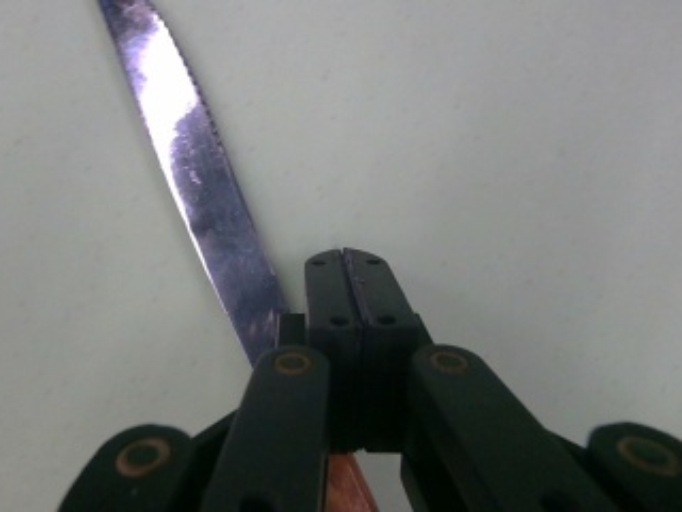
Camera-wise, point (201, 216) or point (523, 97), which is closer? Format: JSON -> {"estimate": "point (201, 216)"}
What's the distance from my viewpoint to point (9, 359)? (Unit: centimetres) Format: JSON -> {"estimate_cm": 10.6}
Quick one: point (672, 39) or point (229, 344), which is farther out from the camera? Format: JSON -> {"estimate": "point (672, 39)"}
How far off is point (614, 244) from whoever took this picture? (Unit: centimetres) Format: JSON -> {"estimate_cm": 13.4}
